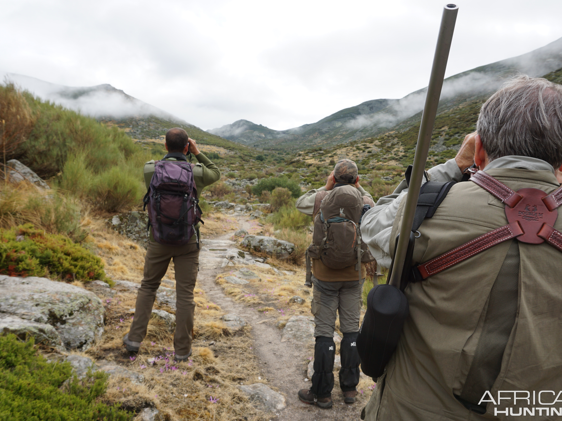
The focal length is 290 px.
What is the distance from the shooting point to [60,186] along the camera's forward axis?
647 centimetres

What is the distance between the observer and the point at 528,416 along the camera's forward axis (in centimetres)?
87

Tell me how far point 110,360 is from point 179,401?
926 millimetres

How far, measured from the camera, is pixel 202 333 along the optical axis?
3952 millimetres

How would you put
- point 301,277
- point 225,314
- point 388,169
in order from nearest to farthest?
point 225,314, point 301,277, point 388,169

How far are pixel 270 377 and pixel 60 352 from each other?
6.77ft

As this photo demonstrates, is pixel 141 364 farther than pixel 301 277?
No

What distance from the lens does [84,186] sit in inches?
262

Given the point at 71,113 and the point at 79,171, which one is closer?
the point at 79,171

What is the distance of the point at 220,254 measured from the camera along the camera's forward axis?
8.41 m

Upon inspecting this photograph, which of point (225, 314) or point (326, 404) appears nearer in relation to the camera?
point (326, 404)

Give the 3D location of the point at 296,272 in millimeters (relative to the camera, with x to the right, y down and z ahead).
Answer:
(439, 1784, 8305)

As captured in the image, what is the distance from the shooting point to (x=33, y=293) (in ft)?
9.65

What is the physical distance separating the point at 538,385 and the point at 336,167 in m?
2.25

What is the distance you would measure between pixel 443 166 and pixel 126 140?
11405 millimetres

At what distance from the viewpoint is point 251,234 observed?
36.0ft

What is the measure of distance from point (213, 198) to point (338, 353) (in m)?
16.4

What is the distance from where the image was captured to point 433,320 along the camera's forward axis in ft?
3.31

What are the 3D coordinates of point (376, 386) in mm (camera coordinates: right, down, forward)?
(398, 730, 1199)

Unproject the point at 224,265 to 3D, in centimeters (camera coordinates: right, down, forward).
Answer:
(-144, 141, 751)

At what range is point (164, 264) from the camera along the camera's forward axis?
10.0ft

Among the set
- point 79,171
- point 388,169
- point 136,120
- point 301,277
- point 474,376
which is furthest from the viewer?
point 136,120

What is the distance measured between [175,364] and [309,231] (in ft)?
27.4
